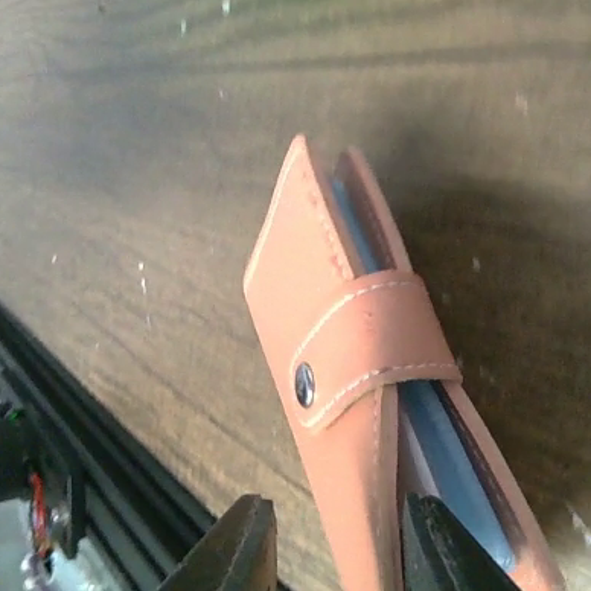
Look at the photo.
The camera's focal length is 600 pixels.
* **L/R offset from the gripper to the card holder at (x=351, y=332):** Right by 0.2 cm
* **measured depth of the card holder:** 11.2 cm
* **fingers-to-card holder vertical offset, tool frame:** Up by 2.1 cm
